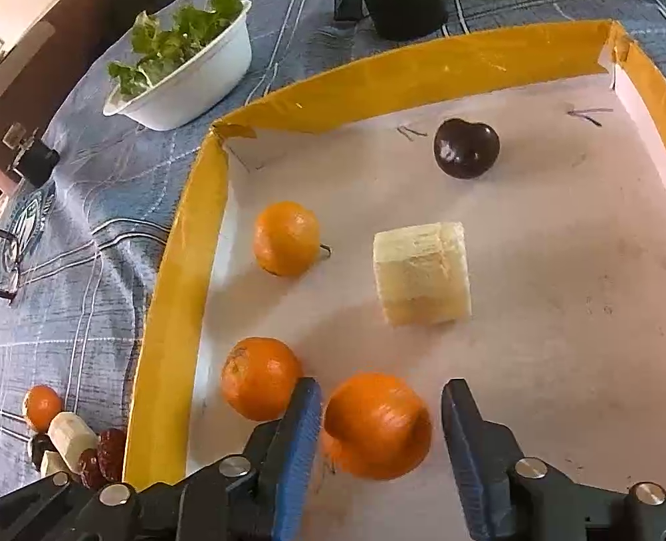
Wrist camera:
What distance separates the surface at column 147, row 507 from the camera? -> The surface at column 147, row 507 sits about 7.0 cm away.
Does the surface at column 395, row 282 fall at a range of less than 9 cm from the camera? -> No.
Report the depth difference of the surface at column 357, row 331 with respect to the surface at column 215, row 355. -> About -2.8 cm.
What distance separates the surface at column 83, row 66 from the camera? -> It's about 128.4 cm away.
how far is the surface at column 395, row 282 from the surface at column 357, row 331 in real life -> ~4.2 cm
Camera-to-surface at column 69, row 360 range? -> About 26.1 cm from the camera.
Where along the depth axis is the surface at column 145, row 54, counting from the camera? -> About 29.5 cm from the camera.
